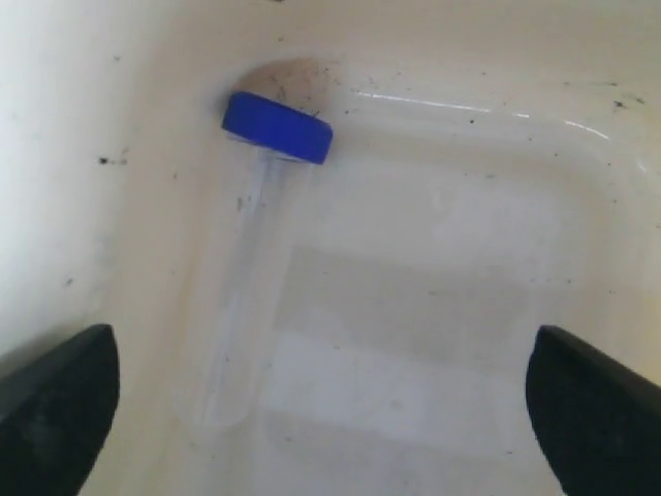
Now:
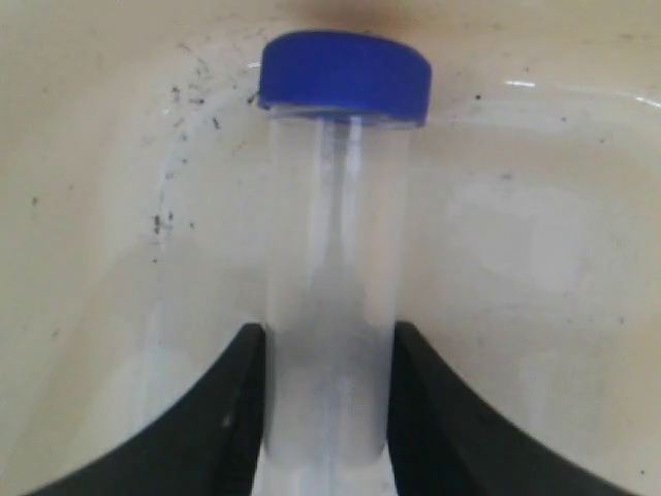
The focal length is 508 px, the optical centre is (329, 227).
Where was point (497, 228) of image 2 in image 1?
[483, 212]
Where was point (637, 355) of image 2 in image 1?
[580, 307]
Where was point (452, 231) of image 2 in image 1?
[452, 213]
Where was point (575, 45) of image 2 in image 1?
[536, 90]
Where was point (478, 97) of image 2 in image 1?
[473, 122]
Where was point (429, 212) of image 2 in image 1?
[436, 199]
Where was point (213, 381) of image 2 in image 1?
on the gripper
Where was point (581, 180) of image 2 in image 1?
[542, 181]
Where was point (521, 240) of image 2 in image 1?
[499, 221]
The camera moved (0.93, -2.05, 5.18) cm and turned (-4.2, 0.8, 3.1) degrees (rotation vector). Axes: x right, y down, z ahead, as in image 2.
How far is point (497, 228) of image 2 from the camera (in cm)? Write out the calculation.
Same point in image 1: (483, 212)
Lens distortion: small
Corrected for the turn = (483, 212) rotated by (4.2, -0.8, -3.1) degrees = (474, 167)
Disparity in y = 167 - 228 = -61 px
Pixels from centre = 167 - 227 = -60 px
Depth = (focal length × move down - pixels from centre × move ahead) / disparity = (508 × (-2.05) - (-60) × 5.18) / (-61) = (-1041.4 - (-310.8)) / (-61) = -730.6 / (-61) = 12.0 cm
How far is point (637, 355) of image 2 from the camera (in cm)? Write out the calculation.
Same point in image 1: (580, 307)
Lens distortion: small
Corrected for the turn = (580, 307) rotated by (4.2, -0.8, -3.1) degrees = (572, 256)
Disparity in y = 256 - 355 = -99 px
Pixels from centre = 256 - 227 = 29 px
Depth = (focal length × move down - pixels from centre × move ahead) / disparity = (508 × (-2.05) - 29 × 5.18) / (-99) = (-1041.4 - 150.22) / (-99) = -1191.62 / (-99) = 12.0 cm
